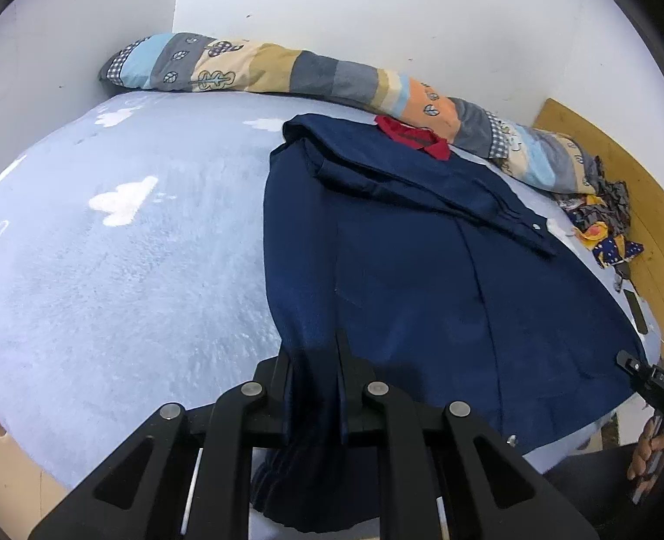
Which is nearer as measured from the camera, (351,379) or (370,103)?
(351,379)

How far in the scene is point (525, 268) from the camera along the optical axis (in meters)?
0.271

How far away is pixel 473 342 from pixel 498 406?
5.5 centimetres

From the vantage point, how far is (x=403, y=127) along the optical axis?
537 mm

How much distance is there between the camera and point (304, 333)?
0.126m

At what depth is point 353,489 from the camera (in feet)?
0.320

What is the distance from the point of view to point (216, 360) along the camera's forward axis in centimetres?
15.1

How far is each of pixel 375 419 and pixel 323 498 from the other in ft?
0.230

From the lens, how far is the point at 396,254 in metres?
0.222

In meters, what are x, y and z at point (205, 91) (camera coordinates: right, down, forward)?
(-0.334, -0.486, 0.548)

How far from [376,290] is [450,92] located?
1.294 meters

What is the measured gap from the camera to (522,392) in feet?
0.511

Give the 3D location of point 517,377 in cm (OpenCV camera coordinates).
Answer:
(15.0, 8.5, 16.4)

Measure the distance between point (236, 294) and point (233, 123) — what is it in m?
0.374

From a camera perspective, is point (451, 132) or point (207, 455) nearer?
point (207, 455)

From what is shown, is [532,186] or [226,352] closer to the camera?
[226,352]

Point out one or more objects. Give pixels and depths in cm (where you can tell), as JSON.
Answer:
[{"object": "navy blue jacket", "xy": [436, 266], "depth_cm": 22.5}, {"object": "red collar", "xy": [414, 136], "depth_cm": 51.9}, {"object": "light blue blanket", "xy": [109, 266], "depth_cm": 16.9}, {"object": "wooden headboard", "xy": [610, 157]}, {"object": "long patchwork bolster", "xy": [305, 79], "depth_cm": 54.9}]

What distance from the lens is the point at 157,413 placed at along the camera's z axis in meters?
0.057
